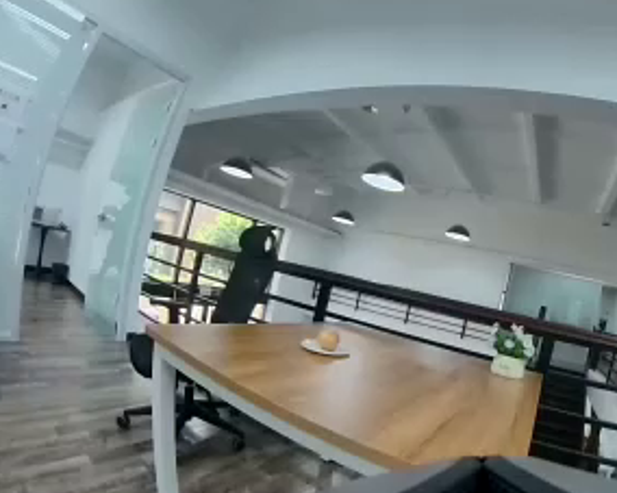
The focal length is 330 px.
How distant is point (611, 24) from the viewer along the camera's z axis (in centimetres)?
111.1

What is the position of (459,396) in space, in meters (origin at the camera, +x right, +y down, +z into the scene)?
(0.366, 0.397, 0.739)

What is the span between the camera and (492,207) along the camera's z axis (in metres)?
6.11

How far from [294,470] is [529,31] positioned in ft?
8.78

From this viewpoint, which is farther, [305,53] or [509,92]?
[305,53]

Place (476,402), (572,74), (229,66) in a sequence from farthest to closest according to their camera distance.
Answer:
(229,66)
(572,74)
(476,402)

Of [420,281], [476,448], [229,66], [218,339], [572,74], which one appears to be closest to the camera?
[476,448]

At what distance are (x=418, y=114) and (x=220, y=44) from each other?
2.65 meters

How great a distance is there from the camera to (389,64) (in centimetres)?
196.4

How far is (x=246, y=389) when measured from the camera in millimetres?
658

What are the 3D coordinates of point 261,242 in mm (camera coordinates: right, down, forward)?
(-244, -23, 1855)

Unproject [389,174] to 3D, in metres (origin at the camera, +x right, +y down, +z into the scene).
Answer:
(0.870, -0.826, 3.679)

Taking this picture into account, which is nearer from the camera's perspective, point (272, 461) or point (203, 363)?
point (203, 363)

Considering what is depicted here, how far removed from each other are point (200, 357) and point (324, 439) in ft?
1.24

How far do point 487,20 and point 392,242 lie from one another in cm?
600.5

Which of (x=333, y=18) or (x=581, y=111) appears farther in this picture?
(x=333, y=18)

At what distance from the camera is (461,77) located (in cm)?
160.9

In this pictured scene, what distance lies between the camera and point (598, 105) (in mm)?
1122

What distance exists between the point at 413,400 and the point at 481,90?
1.62 metres

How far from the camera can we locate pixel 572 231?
4946 mm

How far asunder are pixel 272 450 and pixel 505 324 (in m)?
1.39

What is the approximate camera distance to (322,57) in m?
2.40

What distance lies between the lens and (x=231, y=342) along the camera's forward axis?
3.178 feet
